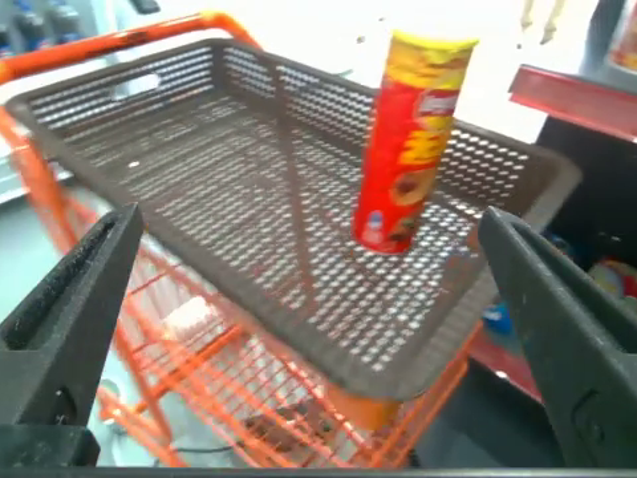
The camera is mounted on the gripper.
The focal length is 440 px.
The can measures 6.0 centimetres across.
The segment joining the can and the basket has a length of 28.6 centimetres.
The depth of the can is 34.3 centimetres.
